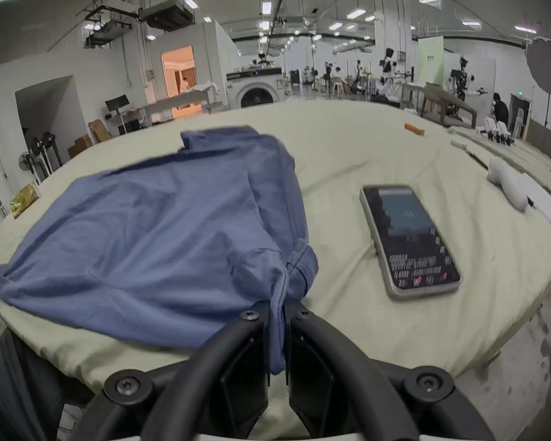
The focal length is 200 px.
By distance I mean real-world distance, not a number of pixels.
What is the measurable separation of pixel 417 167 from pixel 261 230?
295mm

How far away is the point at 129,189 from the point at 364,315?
1.334 feet

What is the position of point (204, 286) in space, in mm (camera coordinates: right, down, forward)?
(-47, 44, 127)

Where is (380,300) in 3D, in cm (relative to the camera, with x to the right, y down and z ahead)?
(8.2, 6.3, 13.8)

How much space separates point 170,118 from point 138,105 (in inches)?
50.19

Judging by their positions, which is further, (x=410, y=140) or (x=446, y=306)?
(x=410, y=140)

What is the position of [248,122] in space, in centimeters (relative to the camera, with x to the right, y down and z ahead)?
(-9.5, -33.5, 64.3)

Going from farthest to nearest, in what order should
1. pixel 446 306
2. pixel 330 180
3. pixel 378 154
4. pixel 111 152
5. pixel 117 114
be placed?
1. pixel 117 114
2. pixel 111 152
3. pixel 378 154
4. pixel 330 180
5. pixel 446 306

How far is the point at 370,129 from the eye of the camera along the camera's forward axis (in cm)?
48.1

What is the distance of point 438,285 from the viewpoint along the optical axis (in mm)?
129

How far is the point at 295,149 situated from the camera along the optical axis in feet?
1.248

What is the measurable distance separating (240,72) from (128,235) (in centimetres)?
214.4

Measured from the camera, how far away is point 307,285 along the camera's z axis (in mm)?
120

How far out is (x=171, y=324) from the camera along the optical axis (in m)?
0.105

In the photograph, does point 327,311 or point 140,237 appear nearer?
point 327,311

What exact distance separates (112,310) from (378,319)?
0.191 metres

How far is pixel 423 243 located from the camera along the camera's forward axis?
16.3cm

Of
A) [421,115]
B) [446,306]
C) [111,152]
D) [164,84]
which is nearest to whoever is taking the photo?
[446,306]

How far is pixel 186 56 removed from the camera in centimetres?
488.7

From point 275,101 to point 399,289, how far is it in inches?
88.59

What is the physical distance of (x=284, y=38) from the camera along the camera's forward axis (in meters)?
5.509

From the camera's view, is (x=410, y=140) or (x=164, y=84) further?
(x=164, y=84)

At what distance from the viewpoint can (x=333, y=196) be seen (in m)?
0.247
